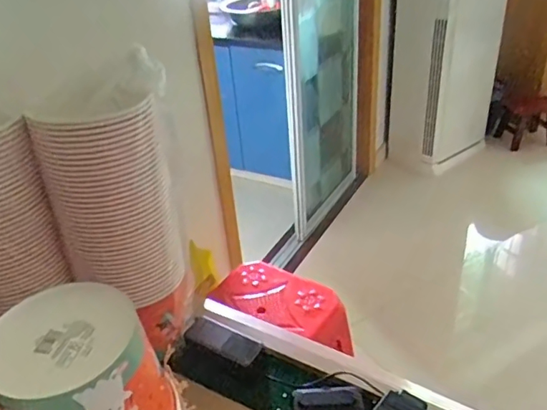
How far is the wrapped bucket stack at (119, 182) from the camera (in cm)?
76.0
